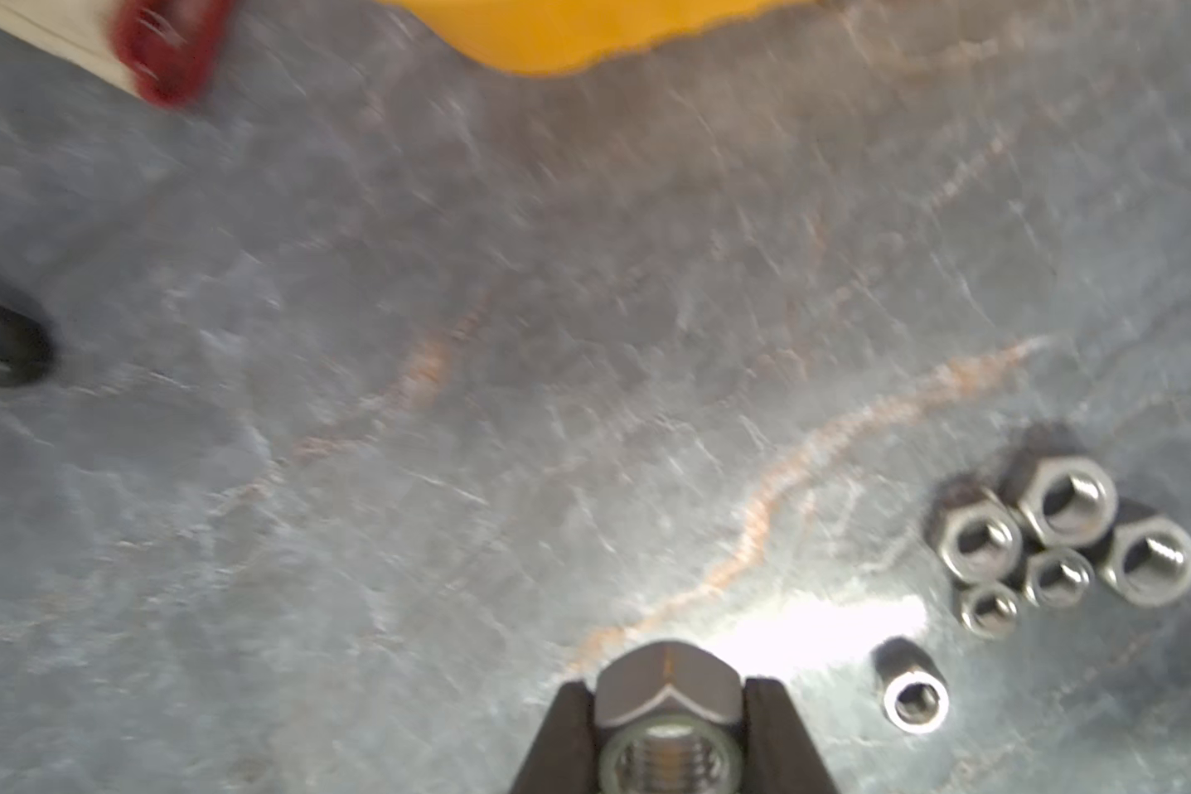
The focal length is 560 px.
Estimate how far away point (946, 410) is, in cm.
16.7
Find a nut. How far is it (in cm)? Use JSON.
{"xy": [670, 696], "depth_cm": 8.2}
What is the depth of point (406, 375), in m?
0.177
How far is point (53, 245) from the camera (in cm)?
18.0
